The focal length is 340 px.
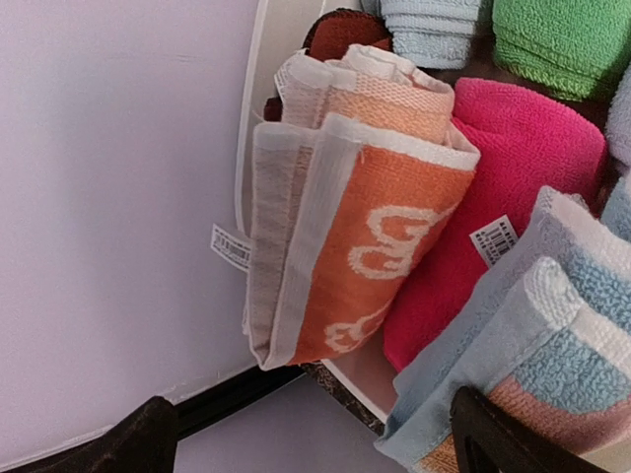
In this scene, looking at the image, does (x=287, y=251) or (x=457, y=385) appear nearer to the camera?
(x=457, y=385)

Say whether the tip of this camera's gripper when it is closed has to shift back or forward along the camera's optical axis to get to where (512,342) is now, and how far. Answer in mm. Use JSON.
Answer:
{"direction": "back", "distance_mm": 24}

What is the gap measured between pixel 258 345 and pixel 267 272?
4.0cm

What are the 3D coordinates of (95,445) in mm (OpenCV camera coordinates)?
(-50, 49, 58)

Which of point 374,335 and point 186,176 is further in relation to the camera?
point 186,176

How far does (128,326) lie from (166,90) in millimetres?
188

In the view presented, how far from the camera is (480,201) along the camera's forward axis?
11.2 centimetres

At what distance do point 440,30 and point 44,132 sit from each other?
0.703 ft

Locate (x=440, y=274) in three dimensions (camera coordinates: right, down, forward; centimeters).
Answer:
(5.6, 1.5, 13.5)

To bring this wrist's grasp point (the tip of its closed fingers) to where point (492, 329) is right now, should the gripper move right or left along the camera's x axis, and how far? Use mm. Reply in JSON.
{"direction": "right", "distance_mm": 45}

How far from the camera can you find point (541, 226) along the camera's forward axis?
7.4cm

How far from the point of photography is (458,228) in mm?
122

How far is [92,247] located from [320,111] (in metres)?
0.186

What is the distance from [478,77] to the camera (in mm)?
136

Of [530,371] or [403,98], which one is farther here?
[403,98]

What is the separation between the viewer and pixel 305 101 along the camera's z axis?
0.341ft

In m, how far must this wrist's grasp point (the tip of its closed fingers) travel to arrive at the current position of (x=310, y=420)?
0.319

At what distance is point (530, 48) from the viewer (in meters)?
0.093

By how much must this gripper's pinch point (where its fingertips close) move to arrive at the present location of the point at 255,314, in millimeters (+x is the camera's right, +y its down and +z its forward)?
(-26, -19, 59)

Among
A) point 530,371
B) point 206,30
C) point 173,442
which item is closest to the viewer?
point 530,371

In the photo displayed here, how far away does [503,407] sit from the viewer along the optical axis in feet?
0.230

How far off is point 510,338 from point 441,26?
0.427 feet

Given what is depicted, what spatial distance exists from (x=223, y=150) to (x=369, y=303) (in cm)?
15.9

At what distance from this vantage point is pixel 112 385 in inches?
10.27

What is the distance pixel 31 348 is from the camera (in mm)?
190

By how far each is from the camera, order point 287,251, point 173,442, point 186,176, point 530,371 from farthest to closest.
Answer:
point 186,176
point 287,251
point 173,442
point 530,371

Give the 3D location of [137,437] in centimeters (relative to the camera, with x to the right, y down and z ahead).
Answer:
(-4.3, 5.0, 6.8)
